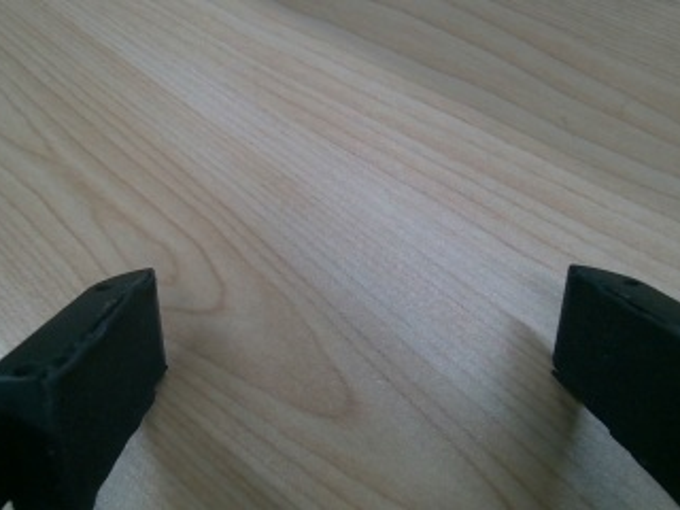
Prompt: What is the distance between the point at (379, 398) and the point at (321, 24), measured point to point? [inches]
Response: 5 inches

Prompt: Please report the distance between the lens and the point at (585, 283). [inches]
Response: 3 inches

Prompt: The point at (183, 130) from the point at (581, 336), distance? [inches]
Response: 4 inches

Prompt: How far are the point at (585, 283) and the point at (383, 209) from each other? [inches]
Response: 2 inches

Prompt: Of the two, the point at (404, 360) and the point at (183, 130), which one is farther back?
Response: the point at (183, 130)

Prompt: What's the depth to the point at (383, 209)? [inches]
Response: 5 inches

Prompt: Which has the larger depth value, the point at (321, 24) or the point at (581, 336)?
Response: the point at (321, 24)

Prompt: How far is the point at (379, 398) from me, looking through this camera? [inches]
Response: 4 inches

